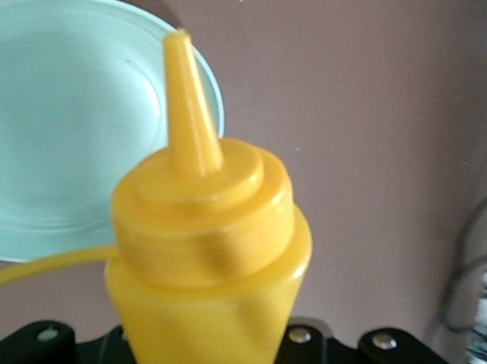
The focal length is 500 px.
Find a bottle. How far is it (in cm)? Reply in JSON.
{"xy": [206, 256], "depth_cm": 9.1}
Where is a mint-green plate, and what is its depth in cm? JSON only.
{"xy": [0, 130], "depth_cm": 30.8}
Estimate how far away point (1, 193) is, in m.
0.33
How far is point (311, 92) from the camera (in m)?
0.40
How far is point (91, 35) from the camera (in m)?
0.30
